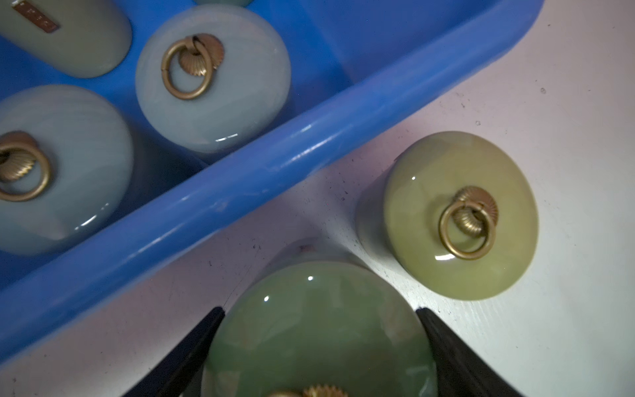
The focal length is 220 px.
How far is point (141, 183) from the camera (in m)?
0.12
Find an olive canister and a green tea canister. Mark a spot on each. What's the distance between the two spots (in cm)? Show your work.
Olive canister: at (460, 217), depth ~ 10.0 cm
Green tea canister: at (319, 336), depth ~ 6.8 cm
Offset across the image ~ 7.1 cm
Depth offset = 10.0 - 6.8 = 3.2 cm
Distance = sqrt(offset across the image**2 + depth offset**2) = sqrt(7.1**2 + 3.2**2) = 7.8 cm
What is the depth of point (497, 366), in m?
0.18
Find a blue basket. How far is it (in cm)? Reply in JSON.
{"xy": [240, 179], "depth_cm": 7.1}
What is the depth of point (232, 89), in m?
0.10
